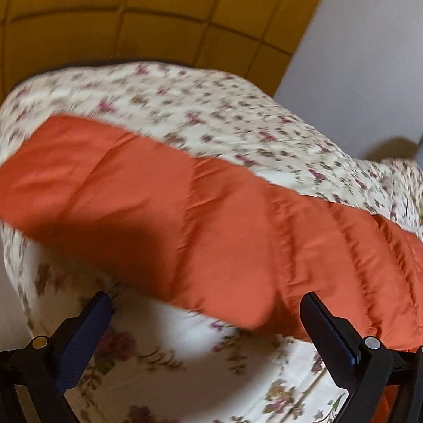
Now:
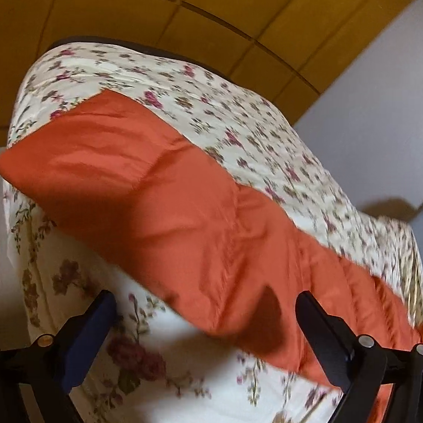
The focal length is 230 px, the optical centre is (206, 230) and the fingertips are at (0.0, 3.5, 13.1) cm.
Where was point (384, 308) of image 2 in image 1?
[392, 247]
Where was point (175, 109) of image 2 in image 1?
[130, 110]
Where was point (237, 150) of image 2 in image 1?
[200, 128]
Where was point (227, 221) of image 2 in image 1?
[178, 194]
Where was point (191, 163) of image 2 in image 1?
[136, 153]
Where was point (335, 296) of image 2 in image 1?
[323, 244]
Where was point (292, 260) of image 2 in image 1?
[261, 215]
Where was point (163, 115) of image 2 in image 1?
[117, 118]
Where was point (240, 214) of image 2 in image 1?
[197, 185]
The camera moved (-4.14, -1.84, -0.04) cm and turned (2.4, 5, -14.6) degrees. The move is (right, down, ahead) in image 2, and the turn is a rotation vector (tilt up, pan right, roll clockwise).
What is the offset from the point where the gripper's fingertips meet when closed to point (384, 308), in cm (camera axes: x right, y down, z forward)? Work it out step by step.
Same point in image 1: (392, 247)
Lens distortion: too large to triangulate
Estimated depth ≈ 19.8 cm
Right of the camera ≈ 21.1 cm
Down from the camera ≈ 9.2 cm
From the fingertips = (right, down, depth) - fingertips = (21.1, 9.2, 19.8) - (0.0, 3.5, 13.1) = (21.1, 5.7, 6.7) cm
Would closing now pinch that exact spot? no
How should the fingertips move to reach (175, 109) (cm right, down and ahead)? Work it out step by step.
Same point in image 1: (130, 110)
Lens distortion: too large to triangulate
Estimated depth ≈ 26.6 cm
Right of the camera ≈ -4.0 cm
Down from the camera ≈ -15.6 cm
From the fingertips = (right, down, depth) - fingertips = (-4.0, -15.6, 26.6) - (0.0, 3.5, 13.1) = (-4.0, -19.1, 13.5) cm
Would closing now pinch that exact spot? no
